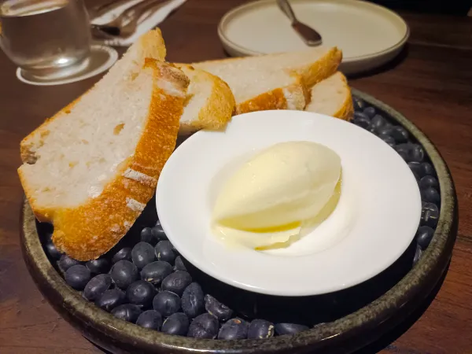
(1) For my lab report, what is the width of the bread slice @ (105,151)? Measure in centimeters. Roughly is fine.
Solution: 6 centimeters
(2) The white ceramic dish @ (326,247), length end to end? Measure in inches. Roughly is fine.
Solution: 5 inches
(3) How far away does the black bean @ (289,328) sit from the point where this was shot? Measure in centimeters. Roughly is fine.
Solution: 24 centimeters
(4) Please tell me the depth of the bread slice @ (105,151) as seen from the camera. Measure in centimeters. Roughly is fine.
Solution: 30 centimeters
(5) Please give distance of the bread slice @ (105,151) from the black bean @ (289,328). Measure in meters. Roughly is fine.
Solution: 0.13 meters
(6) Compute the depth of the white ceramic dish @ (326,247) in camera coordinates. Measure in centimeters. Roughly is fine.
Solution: 26 centimeters
